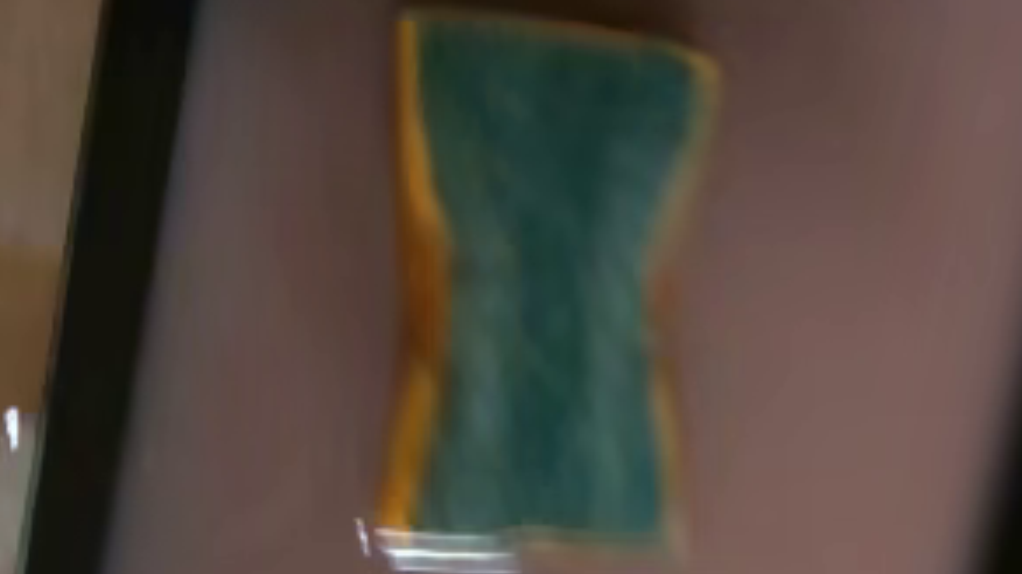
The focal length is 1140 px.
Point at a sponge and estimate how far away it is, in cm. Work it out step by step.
Location: (540, 285)
Edge pixels: (531, 537), (561, 23)
Apparent size = √((561 − 531)² + (537 − 23)²) = 515 px
True size ≈ 8.8 cm
Distance from the camera = focal length × true size / apparent size = 1140 × 8.8 / 515 = 19.5 cm
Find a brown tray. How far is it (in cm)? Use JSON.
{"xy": [876, 323], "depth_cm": 23.7}
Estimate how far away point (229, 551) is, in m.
0.21
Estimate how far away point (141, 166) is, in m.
0.20
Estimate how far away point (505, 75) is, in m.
0.19
